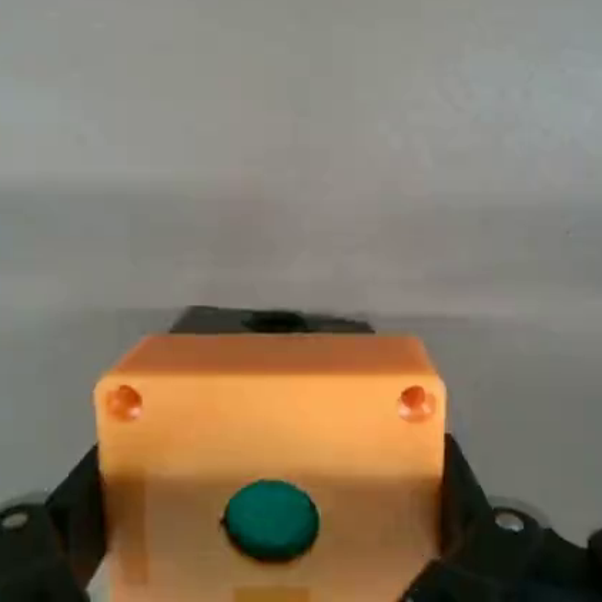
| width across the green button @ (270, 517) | 2.0 cm |
